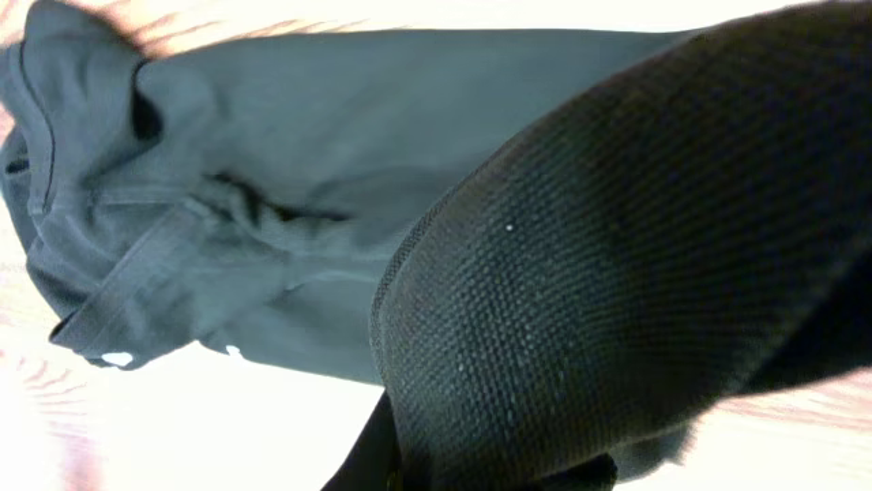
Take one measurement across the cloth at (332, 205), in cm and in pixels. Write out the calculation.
Real size: about 18.9 cm
Opposite edges: (324, 374), (342, 34)
Apparent size = sqrt((342 - 324)^2 + (374 - 34)^2) = 340 px
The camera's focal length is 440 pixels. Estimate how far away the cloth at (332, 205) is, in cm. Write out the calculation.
Depth = focal length * real size / apparent size = 440 * 18.9 / 340 = 24.5 cm
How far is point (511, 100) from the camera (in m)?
0.191
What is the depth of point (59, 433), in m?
0.410
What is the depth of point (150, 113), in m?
0.228
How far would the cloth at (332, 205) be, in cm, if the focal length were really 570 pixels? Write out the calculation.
Depth = focal length * real size / apparent size = 570 * 18.9 / 340 = 31.7 cm
